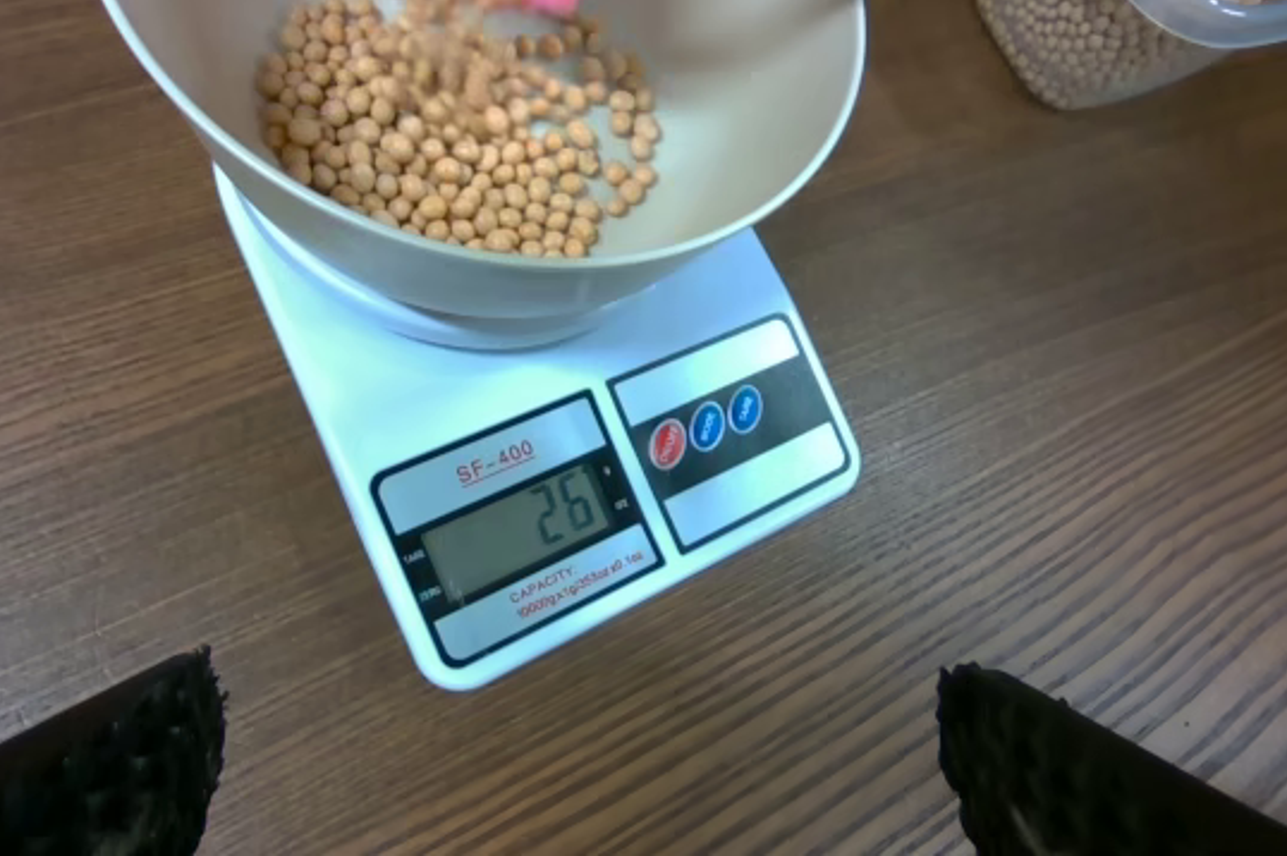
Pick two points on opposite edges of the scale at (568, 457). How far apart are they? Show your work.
Actual span ~ 14.9 cm
Edge pixels: (324, 439), (759, 245)
Span in pixels = sqrt((759 - 324)**2 + (439 - 245)**2) = 476 px
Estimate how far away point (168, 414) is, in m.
0.216
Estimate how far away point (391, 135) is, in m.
0.197
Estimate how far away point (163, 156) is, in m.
0.237
